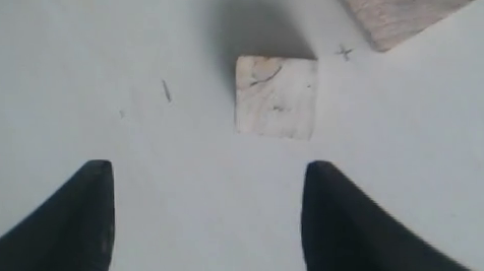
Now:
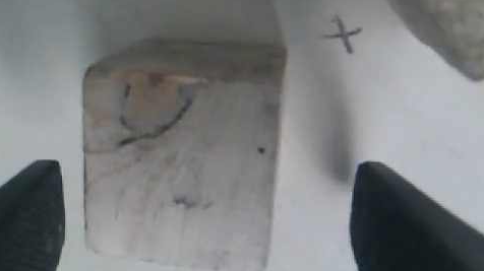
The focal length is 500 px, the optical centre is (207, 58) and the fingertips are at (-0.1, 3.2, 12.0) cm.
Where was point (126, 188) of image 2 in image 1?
[253, 103]
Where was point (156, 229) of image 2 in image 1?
[265, 120]
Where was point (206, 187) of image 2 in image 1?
[287, 102]
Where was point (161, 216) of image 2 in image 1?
[267, 114]
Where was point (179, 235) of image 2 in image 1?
[275, 123]
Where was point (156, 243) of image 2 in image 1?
[265, 126]
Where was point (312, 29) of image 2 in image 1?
[330, 50]
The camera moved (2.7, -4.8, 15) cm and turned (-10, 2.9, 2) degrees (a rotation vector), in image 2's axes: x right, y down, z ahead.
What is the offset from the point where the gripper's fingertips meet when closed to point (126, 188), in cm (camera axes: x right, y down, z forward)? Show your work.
Match in image 1: (253, 103)
Lens distortion: small
Corrected for the turn = (253, 103) rotated by (10, -2.9, -2) degrees = (228, 14)
Parallax in y = 14 - 188 = -174 px
Pixels from centre = 14 - 58 = -44 px
Depth = (focal length * move down - pixels from centre * move ahead) / parallax = (500 * (-4.8) - (-44) * 15) / (-174) = (-2400 - (-660)) / (-174) = -1740 / (-174) = 10.0 cm
Right of the camera = (x - centre x) * depth / focal length = (126 - 207) * 10.0 / 500 = -1.6 cm
Down from the camera = (y - centre y) * depth / focal length = (188 - 58) * 10.0 / 500 = 2.6 cm
From the fingertips = (right, down, depth) - fingertips = (-1.6, 2.6, 10.0) - (-0.1, 3.2, 12.0) = (-1.5, -0.6, -2.0) cm
If I closed now, would that point be between the fingertips? maybe
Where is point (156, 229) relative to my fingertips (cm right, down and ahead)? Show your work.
Match in image 1: (265, 120)
Lens distortion: small
Corrected for the turn = (265, 120) rotated by (10, -2.9, -2) degrees = (240, 31)
Parallax in y = 31 - 229 = -198 px
Pixels from centre = 31 - 58 = -27 px
Depth = (focal length * move down - pixels from centre * move ahead) / parallax = (500 * (-4.8) - (-27) * 15) / (-198) = (-2400 - (-405)) / (-198) = -1995 / (-198) = 10.1 cm
Right of the camera = (x - centre x) * depth / focal length = (156 - 207) * 10.1 / 500 = -1.0 cm
Down from the camera = (y - centre y) * depth / focal length = (229 - 58) * 10.1 / 500 = 3.5 cm
From the fingertips = (right, down, depth) - fingertips = (-1.0, 3.5, 10.1) - (-0.1, 3.2, 12.0) = (-0.9, 0.3, -1.9) cm
If I closed now, would that point be between the fingertips? yes
